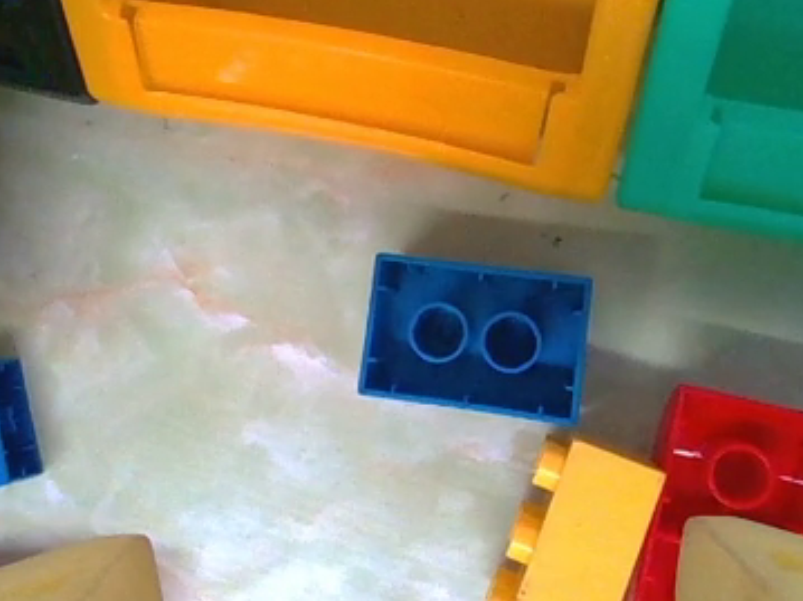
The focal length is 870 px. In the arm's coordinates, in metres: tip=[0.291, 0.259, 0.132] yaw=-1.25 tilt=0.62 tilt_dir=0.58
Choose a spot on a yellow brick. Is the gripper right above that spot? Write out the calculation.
Yellow brick: pixel (573, 561)
Going straight down, the gripper lands at: (504, 459)
Gap right in the image ≈ 0.016 m
Gap up in the image ≈ -0.017 m
Image right, in the arm's axes = (cos(yaw), sin(yaw)) = (cos(-1.25), sin(-1.25)) = (0.315, -0.949)
Image up, in the arm's axes = (-sin(yaw), cos(yaw)) = (0.949, 0.315)
Move = gap right · image right + gap up · image up = 0.016 · (0.315, -0.949) + (-0.017) · (0.949, 0.315) = (-0.011, -0.021) m
New position = tip + move = (0.291, 0.259) + (-0.011, -0.021) = (0.280, 0.238) m
Distance to move = √((-0.011)² + (-0.021)²) = 0.024 m
Lined up (within 0.02 m)? 0.024 ≥ 0.02, so no
